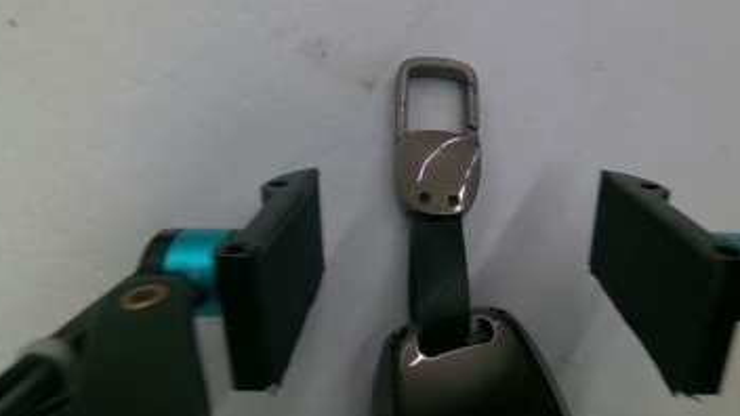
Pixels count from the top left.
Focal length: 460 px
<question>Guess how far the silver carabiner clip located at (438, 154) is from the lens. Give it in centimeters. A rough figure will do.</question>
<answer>11 centimeters</answer>
